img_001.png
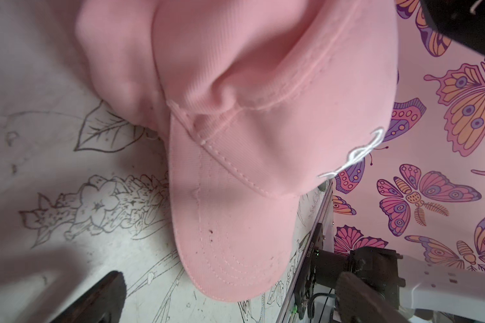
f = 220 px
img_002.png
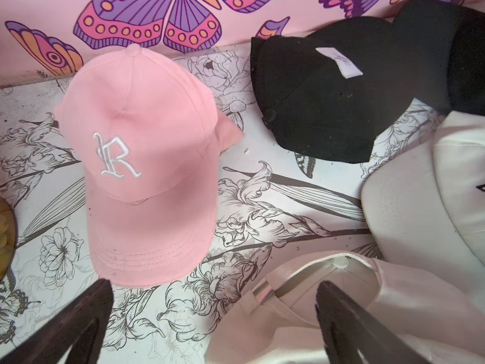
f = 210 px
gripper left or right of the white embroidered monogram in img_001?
Left.

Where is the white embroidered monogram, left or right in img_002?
Left.

